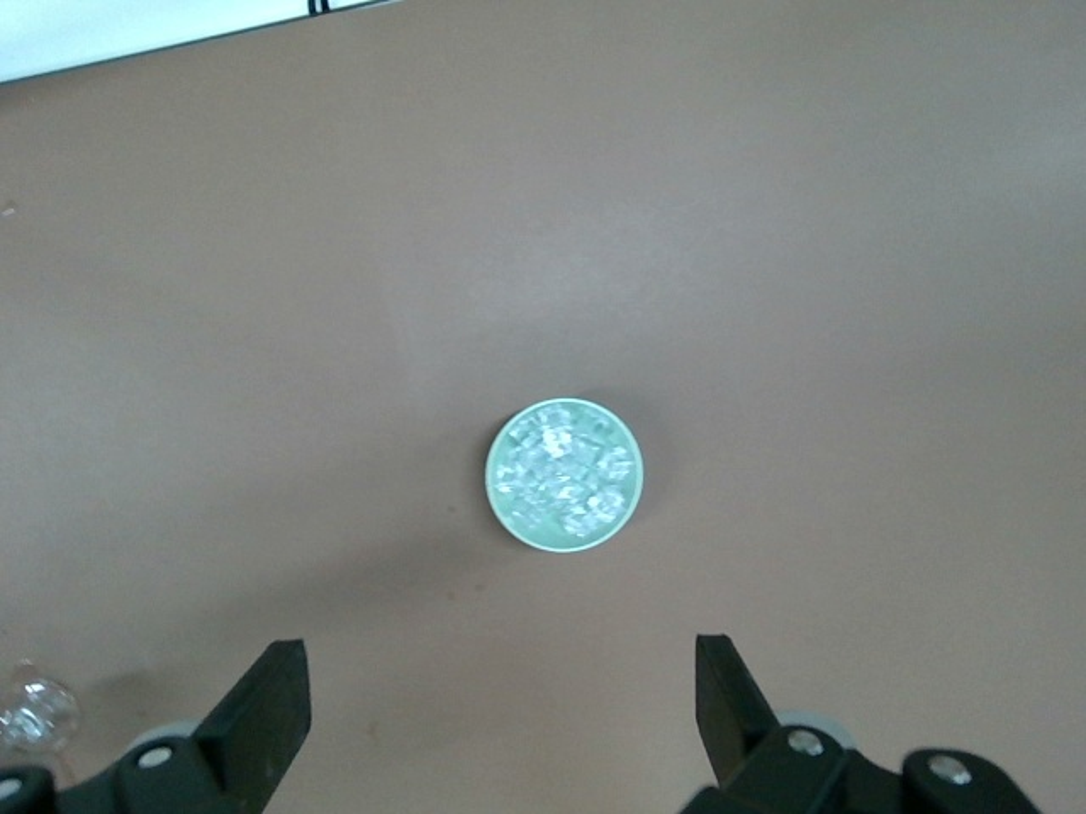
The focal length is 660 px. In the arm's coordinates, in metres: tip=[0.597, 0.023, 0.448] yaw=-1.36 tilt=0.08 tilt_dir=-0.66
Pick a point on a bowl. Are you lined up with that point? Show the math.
Bowl: at (564, 477)
Spot straight below the gripper: (502, 447)
Gap right in the image ≈ 0.054 m
Gap up in the image ≈ -0.029 m
Image right, in the arm's axes = (cos(yaw), sin(yaw)) = (cos(-1.36), sin(-1.36)) = (0.209, -0.978)
Image up, in the arm's axes = (-sin(yaw), cos(yaw)) = (0.978, 0.209)
Move = gap right × image right + gap up × image up = 0.054 × (0.209, -0.978) + (-0.029) × (0.978, 0.209) = (-0.017, -0.059) m
Goal = tip + move = (0.597, 0.023) + (-0.017, -0.059) = (0.580, -0.036) m
Distance to move = √((-0.017)² + (-0.059)²) = 0.061 m
Lined up (within 0.02 m)? 0.061 ≥ 0.02, so no
